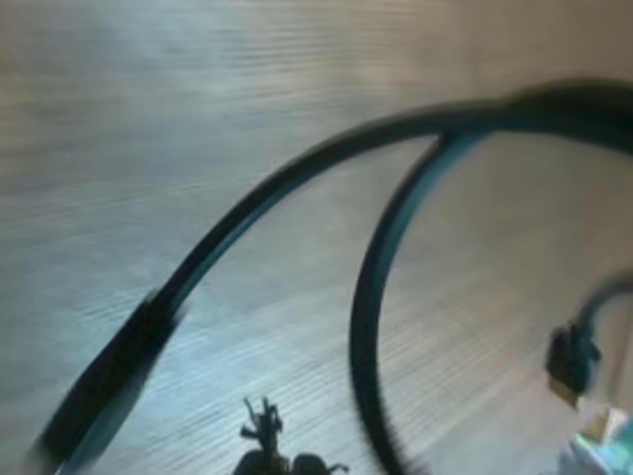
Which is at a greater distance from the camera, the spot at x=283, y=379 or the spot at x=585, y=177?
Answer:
The spot at x=585, y=177 lies farther out.
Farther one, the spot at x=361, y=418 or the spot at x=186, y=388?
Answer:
The spot at x=361, y=418 is farther.
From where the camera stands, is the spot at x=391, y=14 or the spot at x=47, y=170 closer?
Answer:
Looks like the spot at x=47, y=170.
